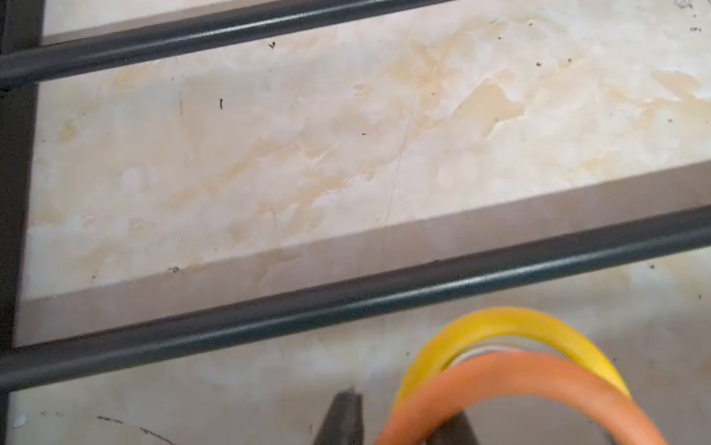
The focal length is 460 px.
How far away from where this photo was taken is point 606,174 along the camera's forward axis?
0.821 feet

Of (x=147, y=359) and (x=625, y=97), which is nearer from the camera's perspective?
(x=147, y=359)

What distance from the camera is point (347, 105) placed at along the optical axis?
278mm

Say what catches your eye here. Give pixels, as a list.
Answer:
- yellow hanger (510,324)

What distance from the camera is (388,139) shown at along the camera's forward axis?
0.888 feet

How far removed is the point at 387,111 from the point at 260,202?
0.090 meters

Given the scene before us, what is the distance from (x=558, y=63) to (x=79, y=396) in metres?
0.319

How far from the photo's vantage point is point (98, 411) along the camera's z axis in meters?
0.263

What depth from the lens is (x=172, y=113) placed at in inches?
11.48

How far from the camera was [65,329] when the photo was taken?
0.274 m

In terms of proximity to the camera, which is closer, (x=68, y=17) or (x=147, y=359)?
(x=147, y=359)

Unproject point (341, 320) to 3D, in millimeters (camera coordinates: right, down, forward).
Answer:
(-5, 42, 228)

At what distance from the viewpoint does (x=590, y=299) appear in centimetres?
23.9

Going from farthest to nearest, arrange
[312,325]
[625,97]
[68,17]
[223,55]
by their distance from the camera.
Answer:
[68,17], [223,55], [625,97], [312,325]

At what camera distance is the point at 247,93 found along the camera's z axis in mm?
288

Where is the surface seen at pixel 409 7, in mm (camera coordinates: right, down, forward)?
(33, -121, 261)

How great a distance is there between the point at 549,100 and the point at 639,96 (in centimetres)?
5.3

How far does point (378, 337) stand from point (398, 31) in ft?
0.567
